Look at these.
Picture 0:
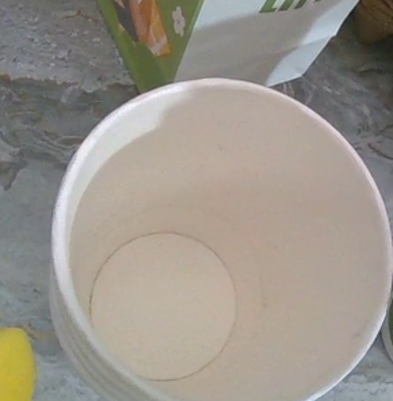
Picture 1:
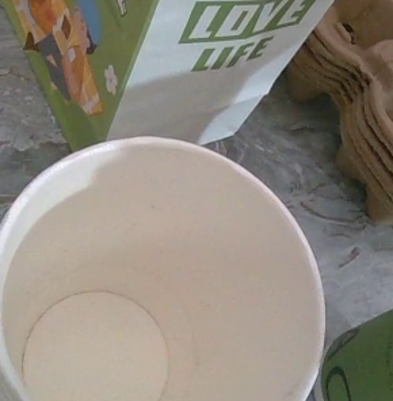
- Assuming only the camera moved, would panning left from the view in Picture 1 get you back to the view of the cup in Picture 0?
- Yes.
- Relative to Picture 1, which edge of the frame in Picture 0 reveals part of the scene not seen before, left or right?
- Left.
